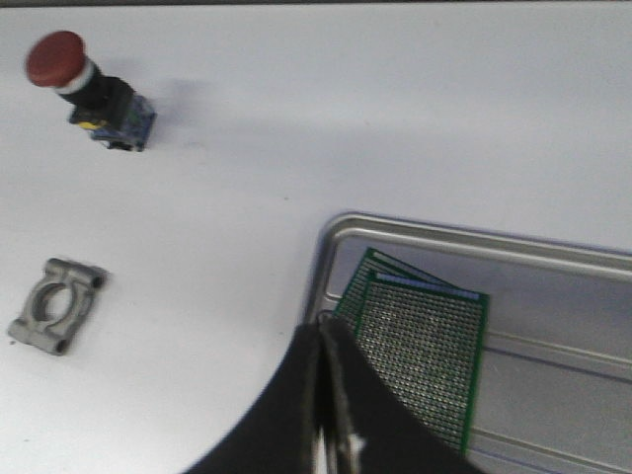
Next: depth of pixel (x=146, y=168) minus depth of pixel (x=454, y=343).
0.094 m
Please report the distance between the lens and pixel (x=233, y=292).
0.278 m
Judging from the image, how far is pixel (x=347, y=85) from pixel (x=233, y=292)?
0.152 m
Which sits closer to the camera, pixel (x=61, y=445) or pixel (x=347, y=85), in this frame?
pixel (x=61, y=445)
Any idea how far pixel (x=572, y=163) is from pixel (x=146, y=168)?
0.260 m
Is pixel (x=388, y=75) less than 0.22 m out from the lens?
no
